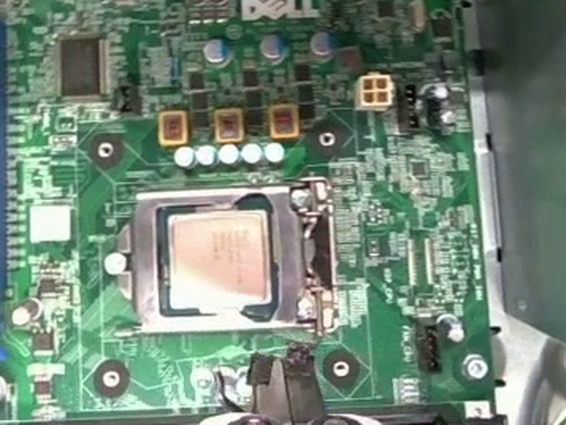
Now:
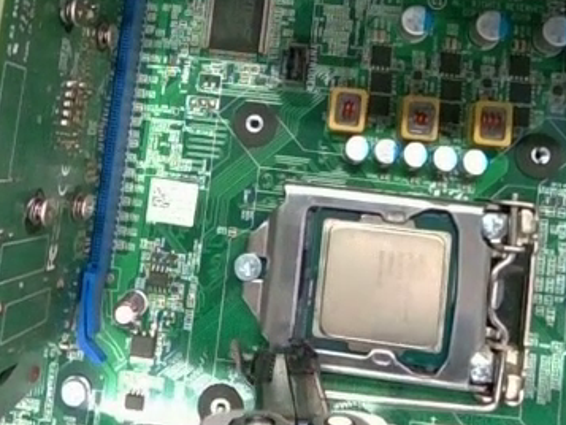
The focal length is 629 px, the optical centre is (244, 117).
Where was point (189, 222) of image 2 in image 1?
[66, 237]
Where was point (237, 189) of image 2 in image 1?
[99, 204]
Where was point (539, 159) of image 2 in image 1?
[327, 142]
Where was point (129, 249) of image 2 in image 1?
[20, 266]
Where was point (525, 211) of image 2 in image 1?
[318, 183]
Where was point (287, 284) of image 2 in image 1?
[148, 271]
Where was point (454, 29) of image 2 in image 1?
[250, 52]
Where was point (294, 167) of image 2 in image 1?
[142, 179]
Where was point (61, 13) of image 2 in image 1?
out of view
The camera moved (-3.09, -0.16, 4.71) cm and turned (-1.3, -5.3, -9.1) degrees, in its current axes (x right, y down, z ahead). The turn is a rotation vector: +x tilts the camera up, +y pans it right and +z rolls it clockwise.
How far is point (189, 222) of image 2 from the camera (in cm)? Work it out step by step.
Same point in image 1: (66, 237)
Lens distortion: small
Corrected for the turn = (66, 237) rotated by (1.3, 5.3, 9.1) degrees = (113, 195)
Parallax in x = 113 − 189 = -76 px
Pixels from centre = 113 − 244 = -131 px
Depth = (focal length × move right − pixels from centre × move ahead) / parallax = (629 × (-3.09) − (-131) × 4.71) / (-76) = (-1943.61 − (-617.01)) / (-76) = -1326.6 / (-76) = 17.5 cm
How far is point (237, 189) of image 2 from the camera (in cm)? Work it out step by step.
Same point in image 1: (99, 204)
Lens distortion: small
Corrected for the turn = (99, 204) rotated by (1.3, 5.3, 9.1) degrees = (149, 169)
Parallax in x = 149 − 237 = -88 px
Pixels from centre = 149 − 244 = -95 px
Depth = (focal length × move right − pixels from centre × move ahead) / parallax = (629 × (-3.09) − (-95) × 4.71) / (-88) = (-1943.61 − (-447.45)) / (-88) = -1496.16 / (-88) = 17.0 cm
